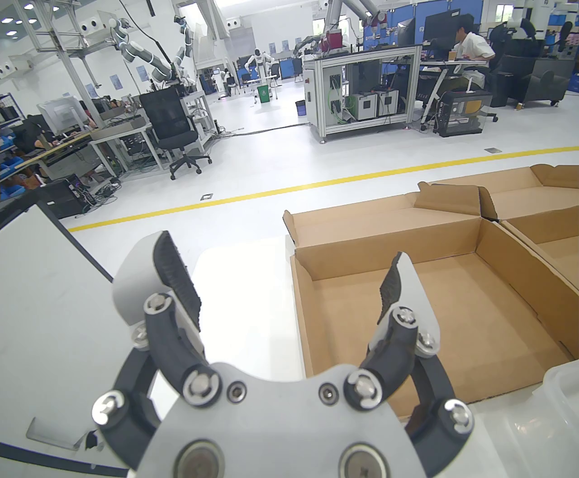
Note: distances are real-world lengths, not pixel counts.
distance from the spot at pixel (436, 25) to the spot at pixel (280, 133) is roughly 233 cm
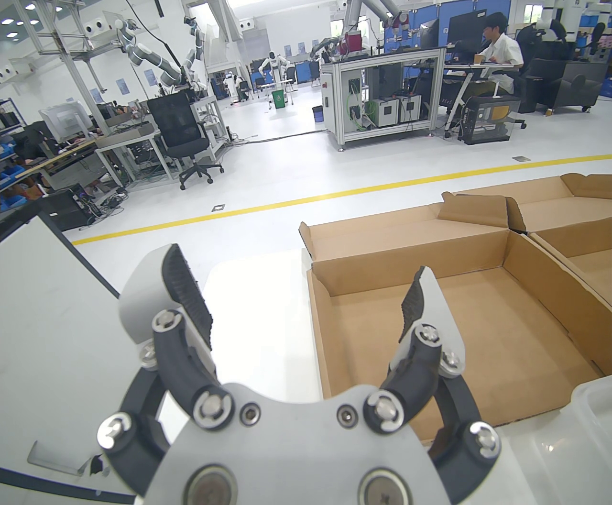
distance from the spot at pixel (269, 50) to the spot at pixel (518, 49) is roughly 534 cm
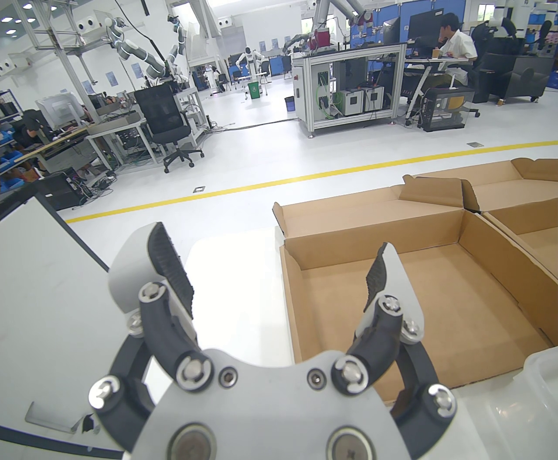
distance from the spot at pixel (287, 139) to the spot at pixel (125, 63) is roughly 353 cm
